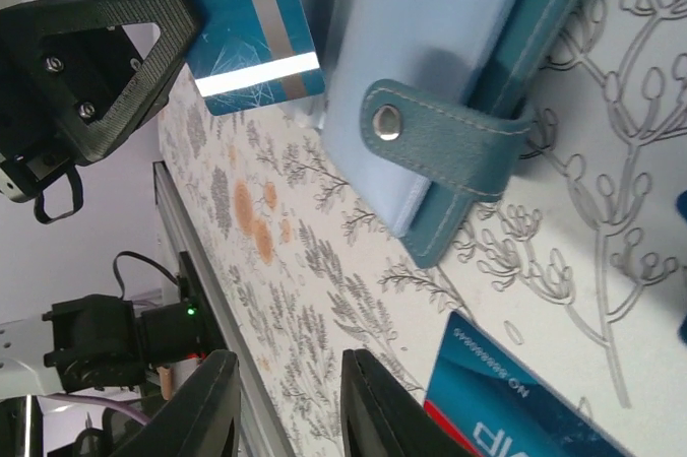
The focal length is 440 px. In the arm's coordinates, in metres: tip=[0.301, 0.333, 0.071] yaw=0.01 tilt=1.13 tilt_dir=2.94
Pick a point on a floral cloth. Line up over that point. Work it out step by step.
Floral cloth: at (571, 264)
Spot straight below the gripper: (506, 312)
Gap right in the image: about 0.016 m
Gap up in the image: about 0.019 m
Image right, in the arm's axes = (cos(yaw), sin(yaw)) = (cos(0.01), sin(0.01)) = (1.000, 0.010)
Image up, in the arm's axes = (-sin(yaw), cos(yaw)) = (-0.010, 1.000)
Move = gap right * image right + gap up * image up = 0.016 * (1.000, 0.010) + 0.019 * (-0.010, 1.000) = (0.016, 0.019) m
New position = tip + move = (0.301, 0.333) + (0.016, 0.019) = (0.317, 0.352) m
Distance to move = sqrt(0.016^2 + 0.019^2) = 0.025 m
Already lined up (within 0.02 m)? 0.025 >= 0.02, so no
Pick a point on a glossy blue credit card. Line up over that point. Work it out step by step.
Glossy blue credit card: at (251, 56)
Spot straight below the gripper: (506, 312)
Gap right in the image: about -0.085 m
Gap up in the image: about 0.074 m
Image right, in the arm's axes = (cos(yaw), sin(yaw)) = (cos(0.01), sin(0.01)) = (1.000, 0.010)
Image up, in the arm's axes = (-sin(yaw), cos(yaw)) = (-0.010, 1.000)
Move = gap right * image right + gap up * image up = -0.085 * (1.000, 0.010) + 0.074 * (-0.010, 1.000) = (-0.086, 0.073) m
New position = tip + move = (0.301, 0.333) + (-0.086, 0.073) = (0.215, 0.406) m
Distance to move = sqrt((-0.086)^2 + 0.073^2) = 0.113 m
Already lined up (within 0.02 m)? 0.113 >= 0.02, so no
